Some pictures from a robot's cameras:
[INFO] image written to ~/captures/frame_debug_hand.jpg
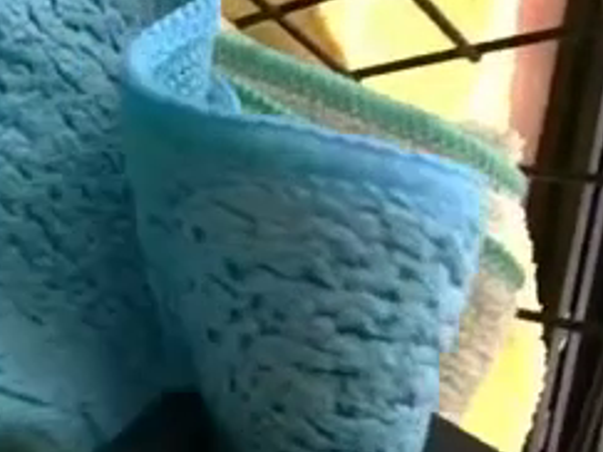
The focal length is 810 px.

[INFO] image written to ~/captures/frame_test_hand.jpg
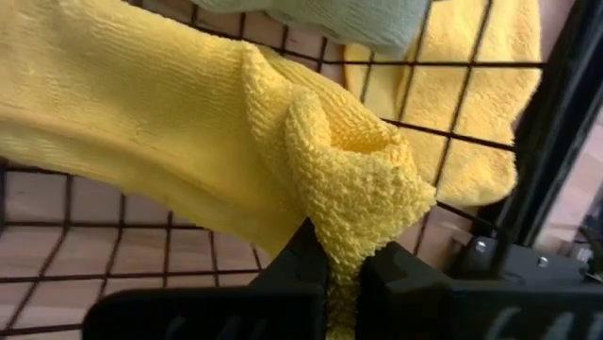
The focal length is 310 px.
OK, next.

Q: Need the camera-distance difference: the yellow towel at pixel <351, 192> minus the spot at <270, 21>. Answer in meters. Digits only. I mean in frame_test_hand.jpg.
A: -0.097
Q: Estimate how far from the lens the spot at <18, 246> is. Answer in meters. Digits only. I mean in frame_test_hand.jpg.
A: 0.157
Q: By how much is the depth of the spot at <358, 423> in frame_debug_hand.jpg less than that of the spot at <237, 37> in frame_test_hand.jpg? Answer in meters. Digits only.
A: 0.089
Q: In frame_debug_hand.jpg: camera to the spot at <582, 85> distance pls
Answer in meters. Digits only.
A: 0.319
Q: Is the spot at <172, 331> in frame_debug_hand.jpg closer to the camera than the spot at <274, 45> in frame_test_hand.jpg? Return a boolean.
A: true
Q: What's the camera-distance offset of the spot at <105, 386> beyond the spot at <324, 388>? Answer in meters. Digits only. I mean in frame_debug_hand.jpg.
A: 0.020
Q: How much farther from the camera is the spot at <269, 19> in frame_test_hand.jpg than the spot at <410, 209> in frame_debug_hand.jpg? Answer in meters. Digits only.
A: 0.096
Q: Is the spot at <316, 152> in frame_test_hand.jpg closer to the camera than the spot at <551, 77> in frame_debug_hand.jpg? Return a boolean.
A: true
